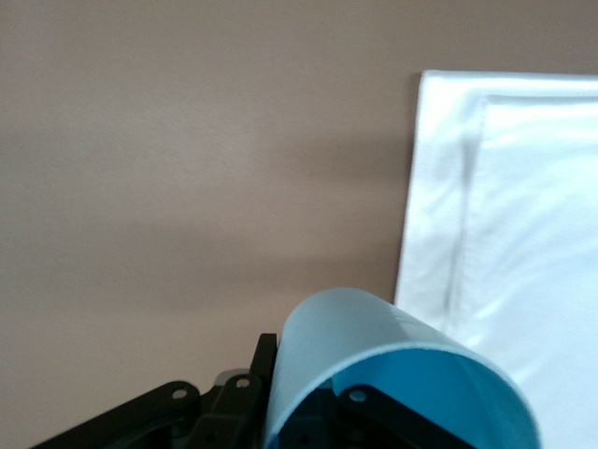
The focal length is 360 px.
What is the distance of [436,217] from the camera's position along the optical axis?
27.3 cm

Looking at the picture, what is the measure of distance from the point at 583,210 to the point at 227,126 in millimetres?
272

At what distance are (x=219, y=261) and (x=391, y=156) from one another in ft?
0.506

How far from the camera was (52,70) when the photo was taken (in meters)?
0.263

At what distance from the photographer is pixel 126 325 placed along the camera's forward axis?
30.0 cm

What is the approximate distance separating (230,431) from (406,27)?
26.4 centimetres

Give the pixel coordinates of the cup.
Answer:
[374, 360]

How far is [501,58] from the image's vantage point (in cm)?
25.0

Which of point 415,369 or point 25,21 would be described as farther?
point 25,21

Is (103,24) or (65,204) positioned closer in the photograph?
(103,24)

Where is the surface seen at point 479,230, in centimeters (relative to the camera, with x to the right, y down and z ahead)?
(13.5, 0.2, 27.3)

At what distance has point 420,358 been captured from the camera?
0.173m

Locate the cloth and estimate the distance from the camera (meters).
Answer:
(514, 216), 0.270 meters

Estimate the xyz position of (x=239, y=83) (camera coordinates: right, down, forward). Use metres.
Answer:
(-0.045, -0.104, 0.260)

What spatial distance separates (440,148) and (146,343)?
0.281 meters

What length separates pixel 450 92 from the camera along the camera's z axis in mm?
253

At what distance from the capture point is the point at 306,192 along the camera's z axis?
27.3cm

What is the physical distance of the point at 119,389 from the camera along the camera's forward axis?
312 mm

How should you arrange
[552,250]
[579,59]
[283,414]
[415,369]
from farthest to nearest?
[552,250] > [579,59] > [415,369] > [283,414]
